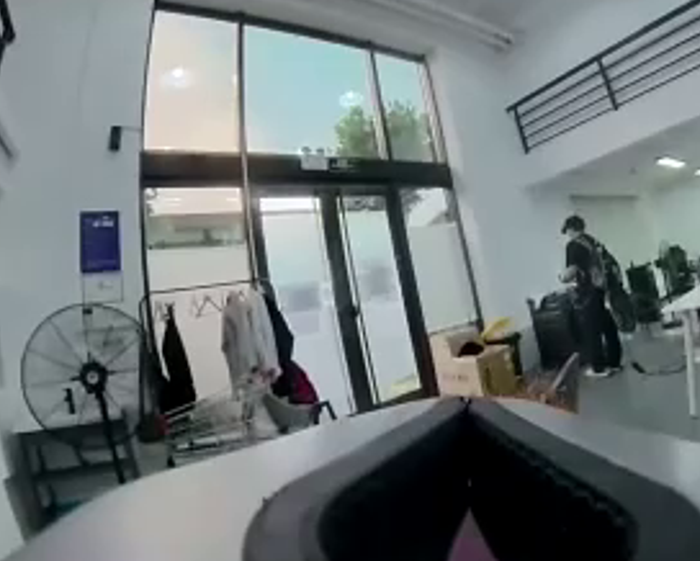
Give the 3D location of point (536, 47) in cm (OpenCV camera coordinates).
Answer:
(260.0, -341.8, 455.1)

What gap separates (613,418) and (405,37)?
489.3 centimetres

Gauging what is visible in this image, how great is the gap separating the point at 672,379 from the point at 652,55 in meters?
3.72

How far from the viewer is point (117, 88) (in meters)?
3.01

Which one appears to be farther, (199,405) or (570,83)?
(570,83)

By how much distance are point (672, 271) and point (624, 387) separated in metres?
3.96

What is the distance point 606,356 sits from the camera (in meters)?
3.46

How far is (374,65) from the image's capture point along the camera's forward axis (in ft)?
14.71

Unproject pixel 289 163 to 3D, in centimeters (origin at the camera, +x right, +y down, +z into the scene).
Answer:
(-63.0, -114.1, 383.3)

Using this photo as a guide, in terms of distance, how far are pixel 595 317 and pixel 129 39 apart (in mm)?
5279

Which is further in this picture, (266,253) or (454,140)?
(454,140)

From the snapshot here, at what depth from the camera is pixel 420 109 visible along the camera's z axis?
4.78 metres

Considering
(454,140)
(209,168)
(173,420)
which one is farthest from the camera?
(454,140)

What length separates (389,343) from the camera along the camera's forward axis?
4.13 metres

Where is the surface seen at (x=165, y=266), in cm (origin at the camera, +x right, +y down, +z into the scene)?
(-153.2, -8.6, 327.8)

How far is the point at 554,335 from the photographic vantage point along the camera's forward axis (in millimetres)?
3956

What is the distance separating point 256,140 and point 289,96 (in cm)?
68.4

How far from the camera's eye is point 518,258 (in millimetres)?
4795

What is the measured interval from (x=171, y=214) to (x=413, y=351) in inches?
106.97

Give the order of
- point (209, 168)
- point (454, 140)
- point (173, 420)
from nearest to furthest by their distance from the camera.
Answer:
point (173, 420) < point (209, 168) < point (454, 140)

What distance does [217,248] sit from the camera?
137.70 inches

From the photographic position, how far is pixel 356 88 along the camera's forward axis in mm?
4380

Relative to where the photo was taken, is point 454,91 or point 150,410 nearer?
point 150,410
